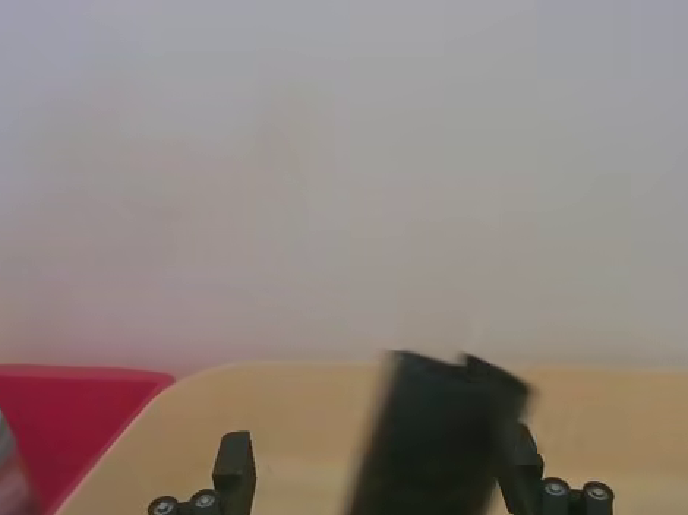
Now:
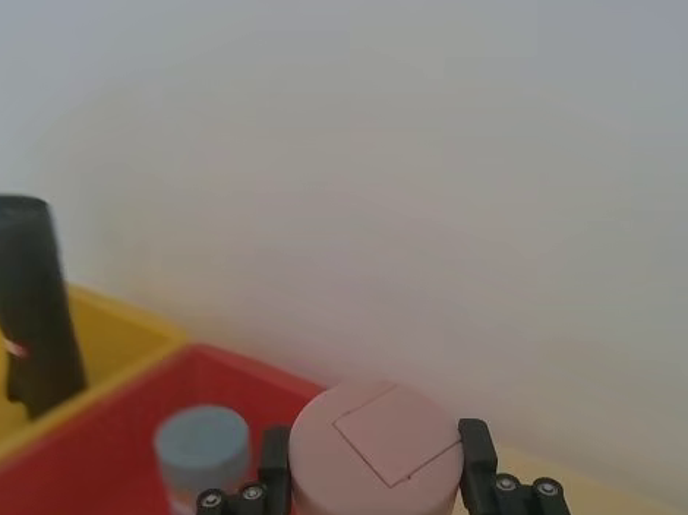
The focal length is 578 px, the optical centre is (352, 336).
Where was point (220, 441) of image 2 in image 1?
out of view
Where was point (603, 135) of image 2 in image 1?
[239, 69]
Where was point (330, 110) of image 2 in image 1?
[16, 104]
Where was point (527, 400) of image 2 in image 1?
[275, 326]
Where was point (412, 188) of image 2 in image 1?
[112, 158]
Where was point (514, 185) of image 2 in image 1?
[191, 131]
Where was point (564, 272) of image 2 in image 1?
[258, 198]
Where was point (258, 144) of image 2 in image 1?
out of view
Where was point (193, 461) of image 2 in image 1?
out of view
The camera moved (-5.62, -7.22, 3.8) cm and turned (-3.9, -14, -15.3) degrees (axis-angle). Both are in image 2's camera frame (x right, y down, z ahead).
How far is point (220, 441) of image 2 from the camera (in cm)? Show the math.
In image 1: out of view, so can't triangulate
Depth: about 30.4 cm
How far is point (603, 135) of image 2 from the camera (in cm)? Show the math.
In image 1: (239, 69)
Lens distortion: small
Without the rotation = (239, 69) rotated by (3.9, 14, 15.3) degrees = (461, 18)
Shift in x = 461 - 603 = -142 px
Pixels from centre = 461 - 352 = 109 px
Depth = (focal length * move right - pixels from centre * move ahead) / shift = (578 * (-5.62) - 109 * 3.8) / (-142) = (-3248.36 - 414.2) / (-142) = -3662.56 / (-142) = 25.8 cm
